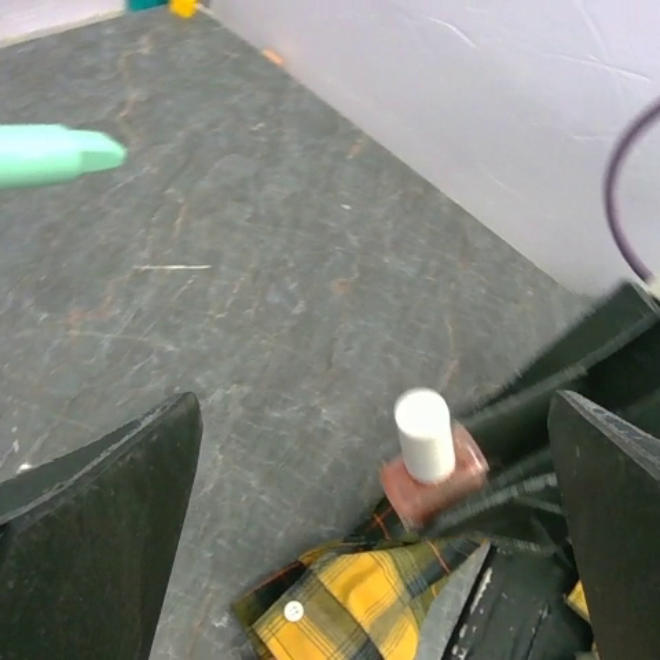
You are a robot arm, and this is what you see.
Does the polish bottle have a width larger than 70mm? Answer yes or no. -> No
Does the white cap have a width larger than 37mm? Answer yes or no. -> No
